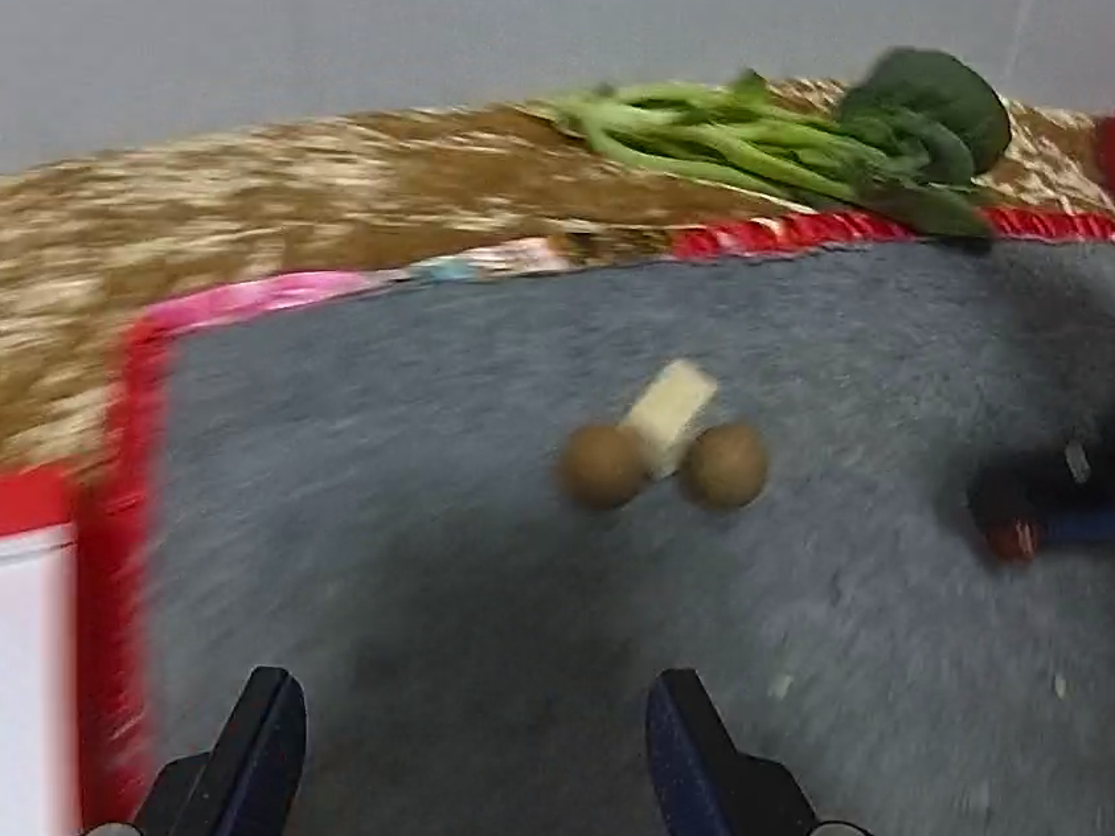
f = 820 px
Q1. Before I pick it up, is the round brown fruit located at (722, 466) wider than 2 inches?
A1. No.

